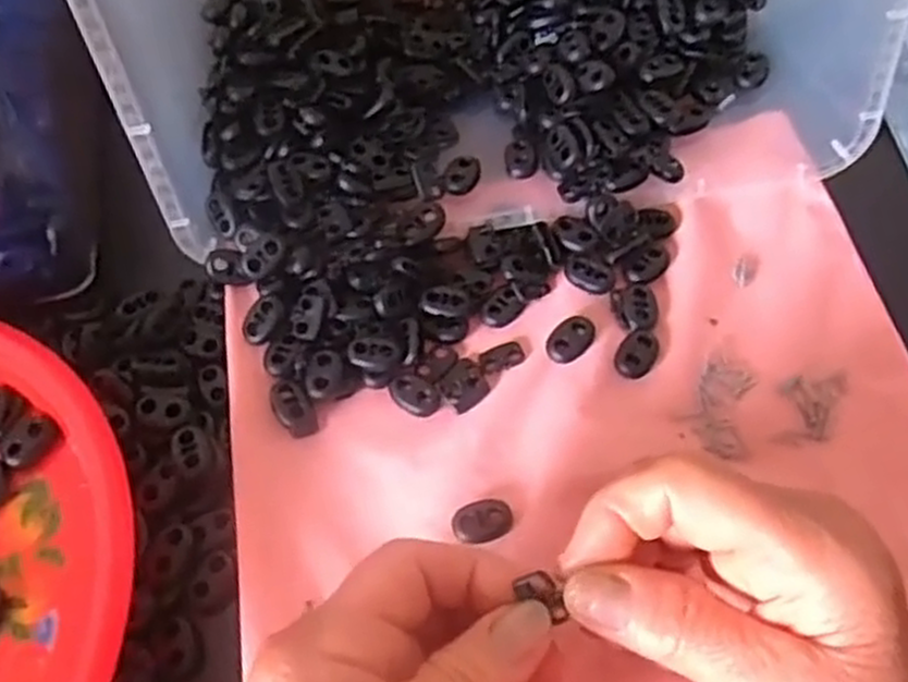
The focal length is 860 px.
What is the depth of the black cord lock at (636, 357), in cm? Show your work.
Endpoints: (636, 329), (636, 379)
Physical span ≈ 2.0 cm
Apparent span = 379 - 329 = 50 px
Depth = focal length × physical span / apparent span = 860 × 2.0 / 50 = 34.4 cm
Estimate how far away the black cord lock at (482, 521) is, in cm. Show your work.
Endpoints: (450, 521), (513, 521)
Physical span ≈ 2.3 cm
Apparent span = 513 - 450 = 63 px
Depth = focal length × physical span / apparent span = 860 × 2.3 / 63 = 31.4 cm
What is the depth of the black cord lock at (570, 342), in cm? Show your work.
Endpoints: (550, 358), (590, 320)
Physical span ≈ 2.2 cm
Apparent span = √((590 - 550)² + (358 - 320)²) = 55 px
Depth = focal length × physical span / apparent span = 860 × 2.2 / 55 = 34.4 cm
